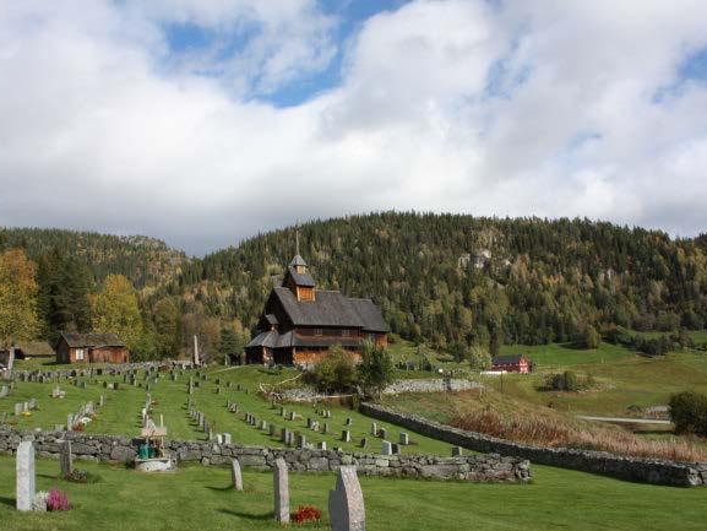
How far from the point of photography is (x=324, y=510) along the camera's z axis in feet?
55.5

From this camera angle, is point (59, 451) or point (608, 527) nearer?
point (608, 527)

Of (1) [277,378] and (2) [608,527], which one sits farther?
(1) [277,378]

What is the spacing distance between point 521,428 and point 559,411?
30828mm

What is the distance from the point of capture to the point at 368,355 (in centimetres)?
6033

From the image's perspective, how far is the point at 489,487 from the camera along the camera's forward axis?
24721mm

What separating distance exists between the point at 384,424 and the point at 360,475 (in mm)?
22003

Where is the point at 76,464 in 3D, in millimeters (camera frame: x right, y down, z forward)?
(-10232, 7343, 24445)

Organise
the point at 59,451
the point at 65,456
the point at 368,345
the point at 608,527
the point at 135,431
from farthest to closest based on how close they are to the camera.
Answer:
the point at 368,345, the point at 135,431, the point at 59,451, the point at 65,456, the point at 608,527

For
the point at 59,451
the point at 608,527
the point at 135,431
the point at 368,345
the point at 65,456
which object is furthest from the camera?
the point at 368,345

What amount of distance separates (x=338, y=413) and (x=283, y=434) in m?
20.5

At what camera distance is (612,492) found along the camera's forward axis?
23.3 meters

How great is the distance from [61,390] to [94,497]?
32.8 meters

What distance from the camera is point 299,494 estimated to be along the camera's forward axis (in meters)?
20.0

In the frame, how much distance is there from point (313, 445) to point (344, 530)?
21.4m

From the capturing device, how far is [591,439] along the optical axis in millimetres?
37108

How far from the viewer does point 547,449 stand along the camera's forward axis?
32716 mm

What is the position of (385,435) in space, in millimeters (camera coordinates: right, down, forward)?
(1883, 10095, 39399)

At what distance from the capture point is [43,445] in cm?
2564

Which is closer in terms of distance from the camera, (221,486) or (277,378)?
(221,486)

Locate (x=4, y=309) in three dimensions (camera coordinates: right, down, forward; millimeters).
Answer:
(-36256, 4604, 68597)

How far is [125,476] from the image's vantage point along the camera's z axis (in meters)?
21.8

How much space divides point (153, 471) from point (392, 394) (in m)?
44.4
